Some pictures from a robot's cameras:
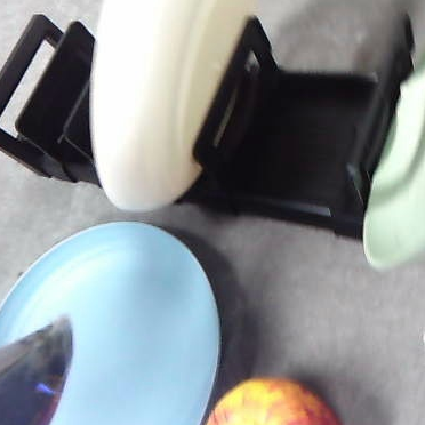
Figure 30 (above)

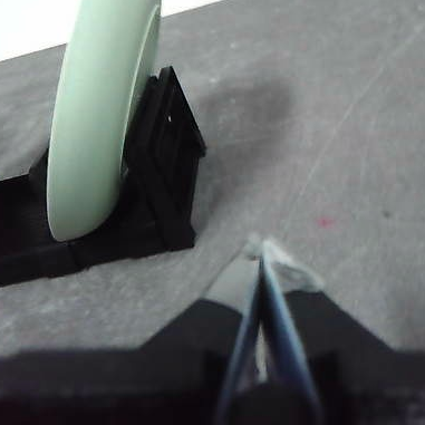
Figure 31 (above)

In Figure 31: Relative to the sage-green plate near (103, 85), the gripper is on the right.
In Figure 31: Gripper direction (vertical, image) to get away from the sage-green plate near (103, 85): down.
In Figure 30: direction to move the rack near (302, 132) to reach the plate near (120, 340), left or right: left
